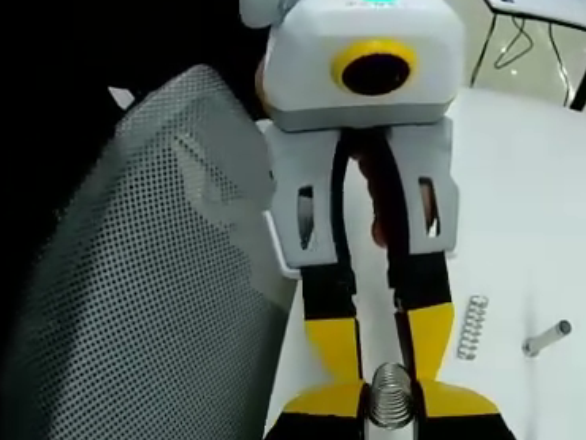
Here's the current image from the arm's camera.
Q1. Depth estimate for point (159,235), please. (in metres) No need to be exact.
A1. I'd say 0.21 metres.

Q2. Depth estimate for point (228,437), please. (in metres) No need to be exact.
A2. I'd say 0.23 metres.

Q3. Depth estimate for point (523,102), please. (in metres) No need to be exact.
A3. I'd say 0.37 metres.

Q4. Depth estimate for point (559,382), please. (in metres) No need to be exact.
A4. I'd say 0.18 metres.

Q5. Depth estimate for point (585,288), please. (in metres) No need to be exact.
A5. I'd say 0.21 metres.

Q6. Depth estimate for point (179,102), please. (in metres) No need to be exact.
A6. I'd say 0.21 metres.

